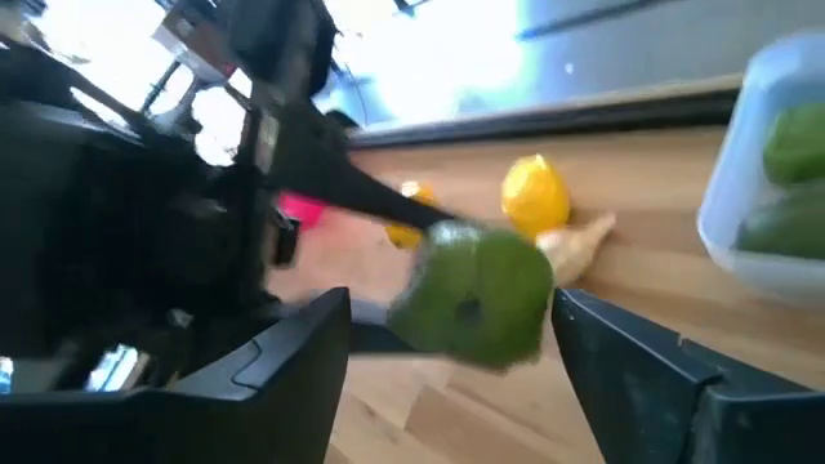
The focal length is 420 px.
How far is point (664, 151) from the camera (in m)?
0.300
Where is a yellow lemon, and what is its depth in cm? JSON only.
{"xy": [534, 192], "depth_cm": 30.4}
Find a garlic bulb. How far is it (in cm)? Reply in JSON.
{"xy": [569, 245], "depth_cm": 27.7}
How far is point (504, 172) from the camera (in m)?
0.395
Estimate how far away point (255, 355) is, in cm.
6.7
